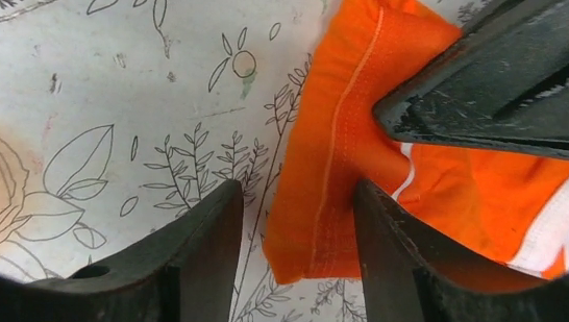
The surface at (103, 74) has a depth from the camera of 12.7cm.
The distance from the camera to the surface at (268, 95) is 15.1cm.
The real-world distance between the surface at (13, 107) and the surface at (268, 95) is approximately 7.4cm.
The surface at (542, 138) sits 13.6cm from the camera.
